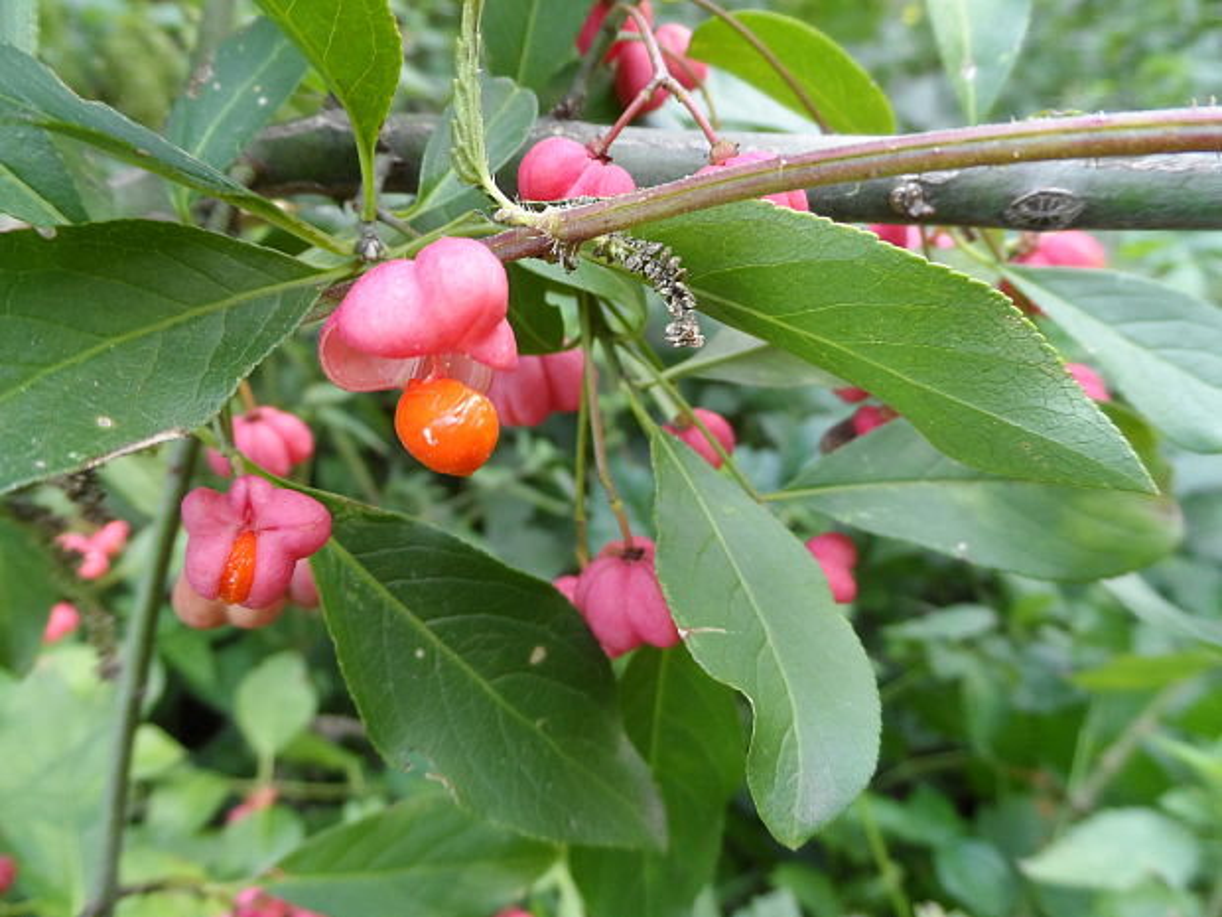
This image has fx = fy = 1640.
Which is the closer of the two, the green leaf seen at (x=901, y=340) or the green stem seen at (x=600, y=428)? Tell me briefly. The green leaf sits closer.
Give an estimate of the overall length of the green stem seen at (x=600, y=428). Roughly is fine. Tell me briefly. Maybe 1 in.
